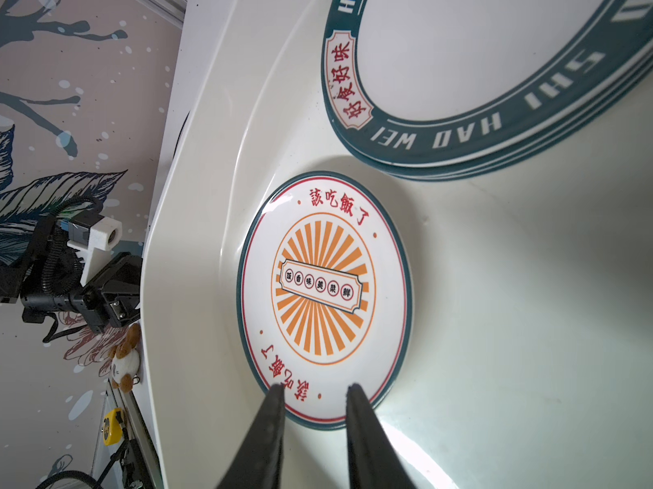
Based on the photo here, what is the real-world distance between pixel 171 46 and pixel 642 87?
0.709 metres

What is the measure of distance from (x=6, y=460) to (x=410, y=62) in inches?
36.75

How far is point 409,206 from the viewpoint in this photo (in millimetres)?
179

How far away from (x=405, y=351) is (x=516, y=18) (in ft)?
0.537

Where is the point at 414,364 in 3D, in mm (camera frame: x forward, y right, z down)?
(171, 53, 68)

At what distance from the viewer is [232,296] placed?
0.300m

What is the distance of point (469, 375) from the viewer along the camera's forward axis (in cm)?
15.1

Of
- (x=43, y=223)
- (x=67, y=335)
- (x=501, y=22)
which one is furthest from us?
(x=67, y=335)

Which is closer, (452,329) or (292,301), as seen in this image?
(452,329)

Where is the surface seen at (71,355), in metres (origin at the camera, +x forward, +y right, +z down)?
(0.564, -0.543, 0.221)

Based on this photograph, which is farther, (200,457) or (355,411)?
(200,457)

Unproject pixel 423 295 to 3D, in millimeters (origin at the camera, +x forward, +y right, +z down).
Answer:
(170, 58, 29)

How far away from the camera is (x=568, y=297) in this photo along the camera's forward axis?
12.7cm

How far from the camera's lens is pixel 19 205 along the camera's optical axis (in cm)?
45.5

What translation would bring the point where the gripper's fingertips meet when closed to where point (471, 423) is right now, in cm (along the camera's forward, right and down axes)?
(5.3, 8.0, 3.9)

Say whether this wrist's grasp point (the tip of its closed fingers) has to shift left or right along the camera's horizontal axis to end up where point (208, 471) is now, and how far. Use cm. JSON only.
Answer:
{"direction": "left", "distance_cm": 8.4}

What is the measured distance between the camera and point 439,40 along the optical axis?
0.156 metres

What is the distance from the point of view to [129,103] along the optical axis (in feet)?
1.735

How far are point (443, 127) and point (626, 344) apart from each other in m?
0.115

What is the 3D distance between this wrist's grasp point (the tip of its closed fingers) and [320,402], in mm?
122

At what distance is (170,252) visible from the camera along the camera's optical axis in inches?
10.42

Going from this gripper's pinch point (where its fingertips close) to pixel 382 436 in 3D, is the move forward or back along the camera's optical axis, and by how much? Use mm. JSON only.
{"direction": "back", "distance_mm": 23}

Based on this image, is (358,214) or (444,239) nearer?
(444,239)

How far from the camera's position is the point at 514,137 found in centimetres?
11.9

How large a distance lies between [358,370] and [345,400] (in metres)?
0.023

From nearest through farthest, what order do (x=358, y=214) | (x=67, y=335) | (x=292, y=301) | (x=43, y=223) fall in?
1. (x=358, y=214)
2. (x=292, y=301)
3. (x=43, y=223)
4. (x=67, y=335)

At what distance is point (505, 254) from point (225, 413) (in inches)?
9.56
